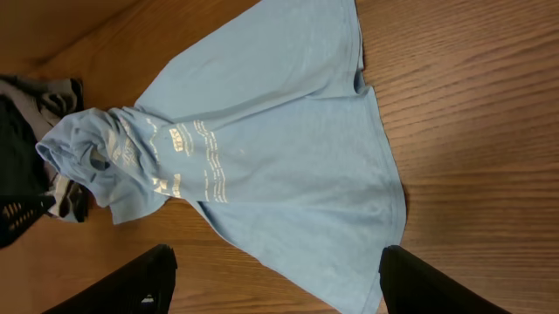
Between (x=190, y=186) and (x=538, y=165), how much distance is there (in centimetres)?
45.9

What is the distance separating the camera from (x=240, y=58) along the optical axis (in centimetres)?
42.2

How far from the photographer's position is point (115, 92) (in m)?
0.574

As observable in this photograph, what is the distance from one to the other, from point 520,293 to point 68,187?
2.411ft

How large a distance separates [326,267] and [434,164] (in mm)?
191

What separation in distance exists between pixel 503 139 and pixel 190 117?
424mm

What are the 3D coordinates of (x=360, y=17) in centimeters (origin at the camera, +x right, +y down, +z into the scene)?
(10.0, -16.5, 33.6)

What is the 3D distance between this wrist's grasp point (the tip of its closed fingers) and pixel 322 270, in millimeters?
320

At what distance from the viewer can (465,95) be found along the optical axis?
292 mm

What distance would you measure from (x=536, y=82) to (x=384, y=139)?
145mm

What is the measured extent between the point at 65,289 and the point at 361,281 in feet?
2.586

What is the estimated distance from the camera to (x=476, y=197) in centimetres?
29.4

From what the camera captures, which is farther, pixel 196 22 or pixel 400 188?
pixel 196 22

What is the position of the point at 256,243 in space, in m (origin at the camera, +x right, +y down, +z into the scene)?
(-0.032, 0.135, 0.434)

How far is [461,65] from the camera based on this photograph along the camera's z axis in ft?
0.957

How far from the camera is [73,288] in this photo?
715mm

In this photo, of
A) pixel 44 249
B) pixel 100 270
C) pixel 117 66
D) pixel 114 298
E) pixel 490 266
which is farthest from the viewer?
pixel 44 249

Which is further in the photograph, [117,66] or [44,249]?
[44,249]

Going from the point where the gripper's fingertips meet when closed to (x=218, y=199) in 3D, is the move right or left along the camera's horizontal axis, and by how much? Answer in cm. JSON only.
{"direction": "left", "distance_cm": 9.5}

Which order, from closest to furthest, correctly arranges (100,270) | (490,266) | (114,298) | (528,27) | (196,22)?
(114,298)
(528,27)
(490,266)
(196,22)
(100,270)

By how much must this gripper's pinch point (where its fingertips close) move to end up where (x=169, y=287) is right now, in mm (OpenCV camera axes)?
(-34, 7, -4)

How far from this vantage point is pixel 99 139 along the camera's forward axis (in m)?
0.515

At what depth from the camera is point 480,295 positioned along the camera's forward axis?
29.8 cm

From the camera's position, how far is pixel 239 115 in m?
0.431

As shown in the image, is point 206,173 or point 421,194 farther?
point 206,173

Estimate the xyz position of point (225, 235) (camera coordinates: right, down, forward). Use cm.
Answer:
(-8.3, 13.0, 46.1)

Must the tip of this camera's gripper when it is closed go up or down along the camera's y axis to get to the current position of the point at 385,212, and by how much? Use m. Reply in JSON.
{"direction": "down", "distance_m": 0.033}
